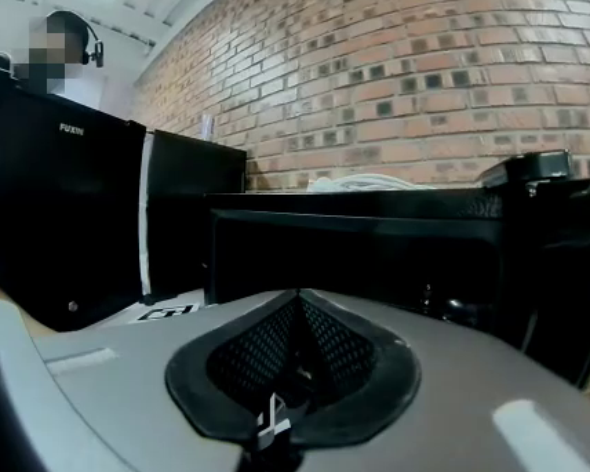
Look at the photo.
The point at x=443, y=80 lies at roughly 36.4cm from the camera.
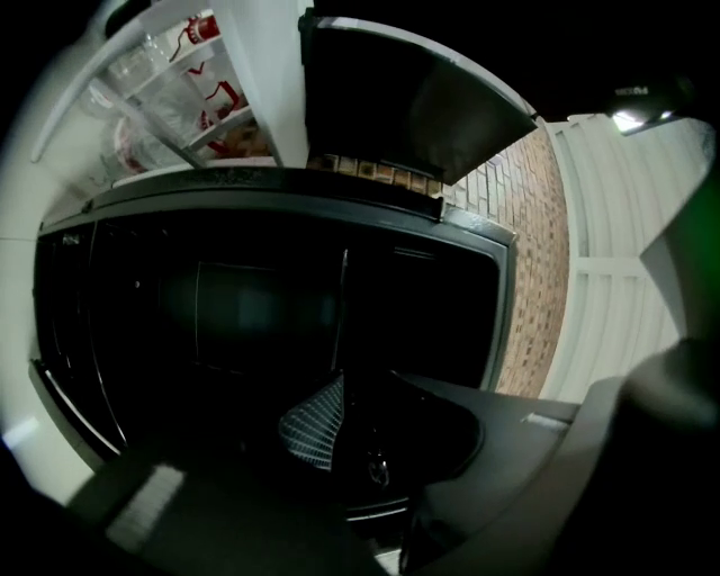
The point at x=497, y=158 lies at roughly 56.3cm from the camera.
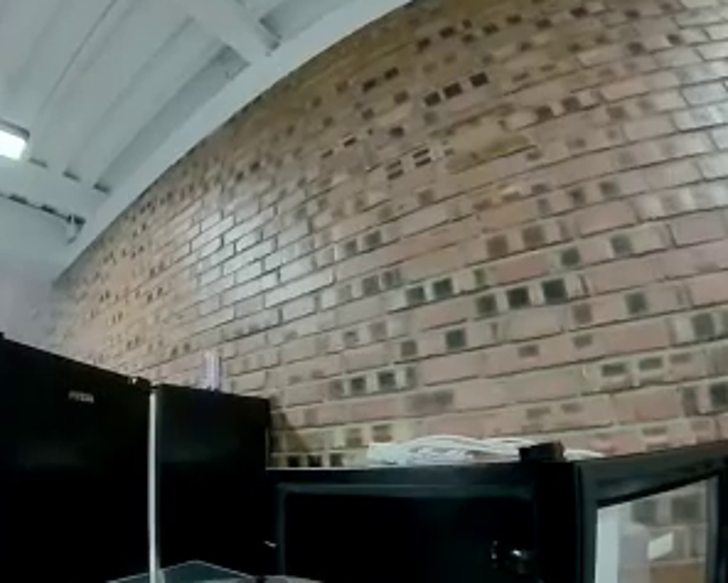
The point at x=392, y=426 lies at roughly 80.1cm from the camera.
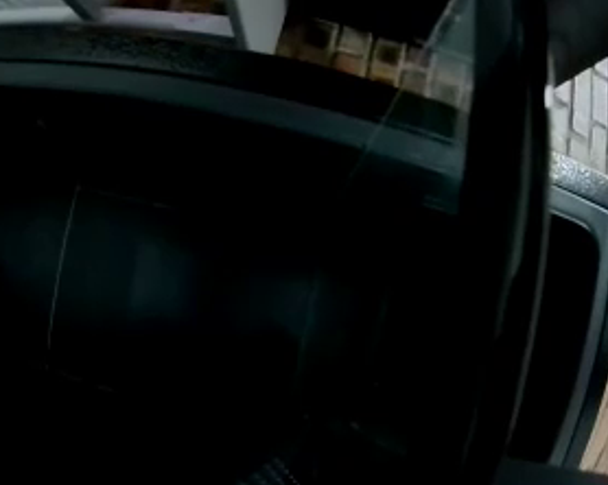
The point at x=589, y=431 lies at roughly 13.4cm from the camera.
